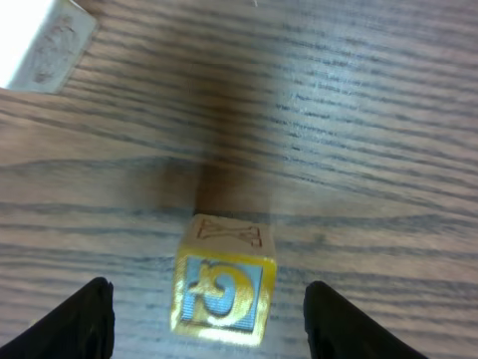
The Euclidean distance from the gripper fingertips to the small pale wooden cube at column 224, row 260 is 11 millimeters.
